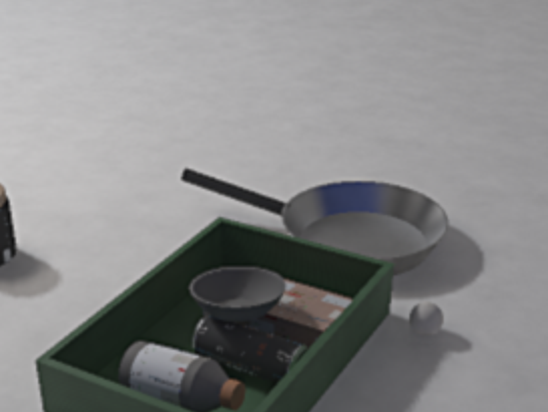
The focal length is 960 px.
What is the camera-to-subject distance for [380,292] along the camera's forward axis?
3.908ft

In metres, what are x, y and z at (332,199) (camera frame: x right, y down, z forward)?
(0.089, -0.009, 1.483)

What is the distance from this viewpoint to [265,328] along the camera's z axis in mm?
1164

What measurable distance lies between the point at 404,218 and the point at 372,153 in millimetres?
255

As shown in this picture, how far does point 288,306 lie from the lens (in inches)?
46.18

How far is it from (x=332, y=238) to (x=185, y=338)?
32.2 cm

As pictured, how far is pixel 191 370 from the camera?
0.99m

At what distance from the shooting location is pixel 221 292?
1178mm

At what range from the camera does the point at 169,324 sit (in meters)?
1.22

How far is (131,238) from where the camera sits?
1.42 meters

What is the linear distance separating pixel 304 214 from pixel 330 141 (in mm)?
321

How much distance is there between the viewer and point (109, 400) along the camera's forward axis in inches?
39.13

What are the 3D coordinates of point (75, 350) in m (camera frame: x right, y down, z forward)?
(-0.225, 0.163, 1.074)

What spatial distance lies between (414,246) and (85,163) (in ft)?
1.98

